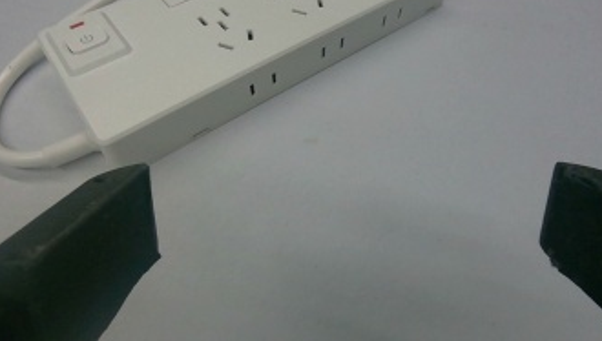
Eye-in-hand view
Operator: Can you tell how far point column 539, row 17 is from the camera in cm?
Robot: 24.1
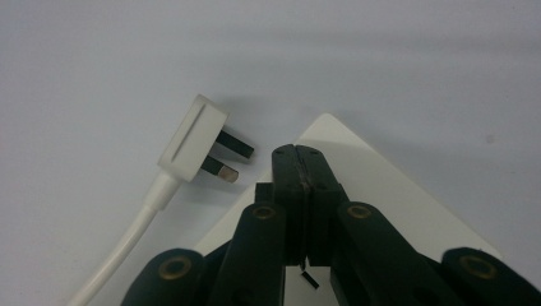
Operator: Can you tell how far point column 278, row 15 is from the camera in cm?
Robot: 15.4
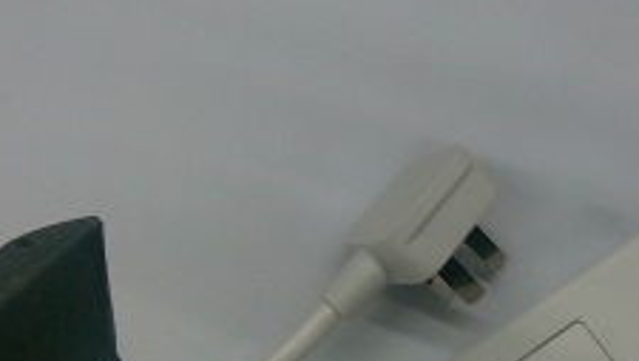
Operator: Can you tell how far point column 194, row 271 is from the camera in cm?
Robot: 18.6
